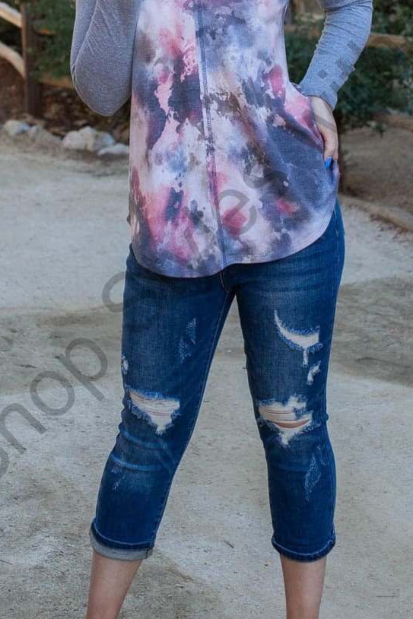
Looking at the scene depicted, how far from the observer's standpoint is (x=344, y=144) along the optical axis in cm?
799

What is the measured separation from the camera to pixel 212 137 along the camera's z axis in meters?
2.10

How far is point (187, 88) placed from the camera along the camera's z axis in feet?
6.84

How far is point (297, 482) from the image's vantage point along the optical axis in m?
2.28

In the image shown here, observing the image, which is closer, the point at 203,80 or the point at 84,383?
the point at 203,80

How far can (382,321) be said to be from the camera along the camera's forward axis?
4.86 metres

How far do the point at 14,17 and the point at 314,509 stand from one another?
27.3 ft

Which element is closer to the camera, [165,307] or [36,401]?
[165,307]

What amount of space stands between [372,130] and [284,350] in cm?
519

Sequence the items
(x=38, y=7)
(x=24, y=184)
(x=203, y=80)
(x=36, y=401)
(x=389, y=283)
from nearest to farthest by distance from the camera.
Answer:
(x=203, y=80)
(x=36, y=401)
(x=389, y=283)
(x=24, y=184)
(x=38, y=7)

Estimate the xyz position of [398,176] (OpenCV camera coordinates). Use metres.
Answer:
(1.17, -0.81, 7.58)

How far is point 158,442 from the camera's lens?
2226 mm

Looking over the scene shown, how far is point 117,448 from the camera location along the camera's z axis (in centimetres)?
226

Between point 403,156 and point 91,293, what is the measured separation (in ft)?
11.5

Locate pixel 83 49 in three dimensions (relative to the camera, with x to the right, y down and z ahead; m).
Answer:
(-0.21, -0.44, 2.07)

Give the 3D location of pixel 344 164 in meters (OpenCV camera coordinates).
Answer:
(0.83, -0.87, 7.44)

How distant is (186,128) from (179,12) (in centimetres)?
19

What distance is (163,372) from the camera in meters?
2.17

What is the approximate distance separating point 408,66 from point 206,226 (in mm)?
4070

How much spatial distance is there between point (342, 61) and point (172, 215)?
1.45 ft

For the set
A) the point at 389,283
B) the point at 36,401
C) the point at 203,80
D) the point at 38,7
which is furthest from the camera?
the point at 38,7

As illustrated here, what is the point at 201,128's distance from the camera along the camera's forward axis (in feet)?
6.87

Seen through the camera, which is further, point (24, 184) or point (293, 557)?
point (24, 184)
